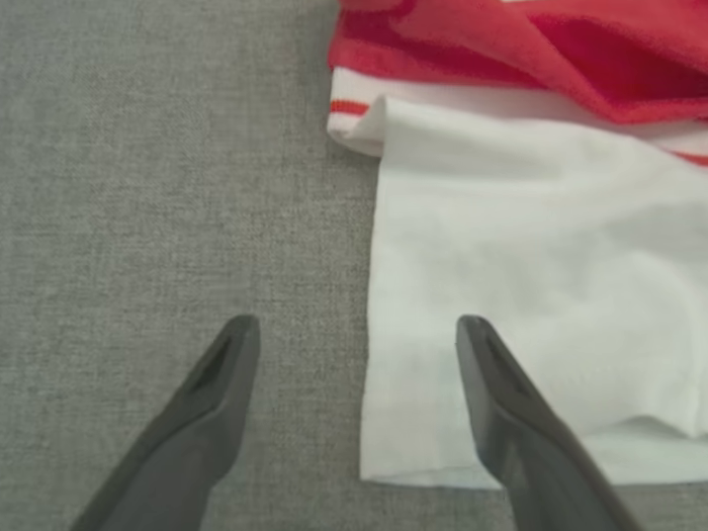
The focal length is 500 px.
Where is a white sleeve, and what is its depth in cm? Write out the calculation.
Position in the image: (627, 288)
Edges: (627, 484), (642, 141)
Span in the image = sqrt((642 - 627)^2 + (484 - 141)^2) = 343 px
Actual span ≈ 8.0 cm
Depth = focal length * actual span / span in the image = 500 * 8.0 / 343 = 11.7 cm
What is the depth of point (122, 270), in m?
0.125
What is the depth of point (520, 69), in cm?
11.9
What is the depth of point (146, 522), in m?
0.063
